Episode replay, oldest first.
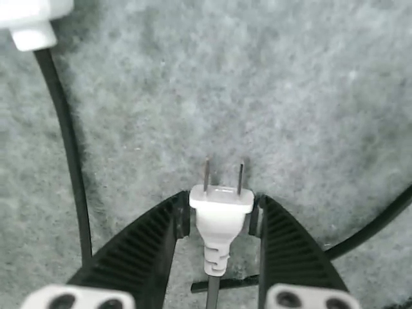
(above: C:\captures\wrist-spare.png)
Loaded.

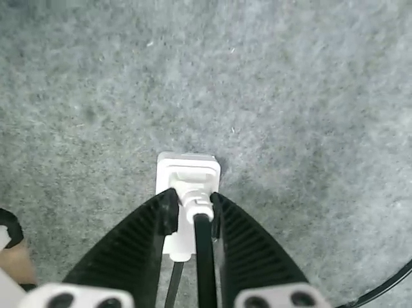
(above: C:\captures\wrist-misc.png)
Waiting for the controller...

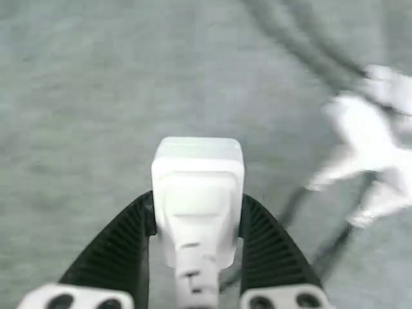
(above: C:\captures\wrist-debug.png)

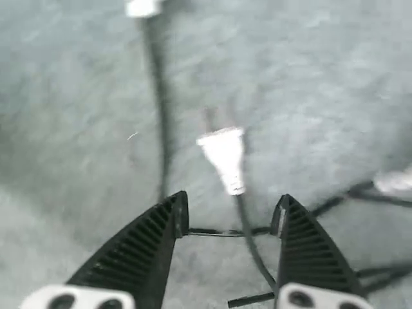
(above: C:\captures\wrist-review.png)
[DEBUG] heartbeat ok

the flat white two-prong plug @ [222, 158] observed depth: 17.8 cm
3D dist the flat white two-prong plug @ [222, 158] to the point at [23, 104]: 12.9 cm
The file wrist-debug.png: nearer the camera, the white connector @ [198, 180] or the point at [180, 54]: the white connector @ [198, 180]
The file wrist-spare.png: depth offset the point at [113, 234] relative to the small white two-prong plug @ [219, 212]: 2.1 cm
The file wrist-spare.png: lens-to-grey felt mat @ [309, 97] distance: 10.3 cm
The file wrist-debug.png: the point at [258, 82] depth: 18.7 cm
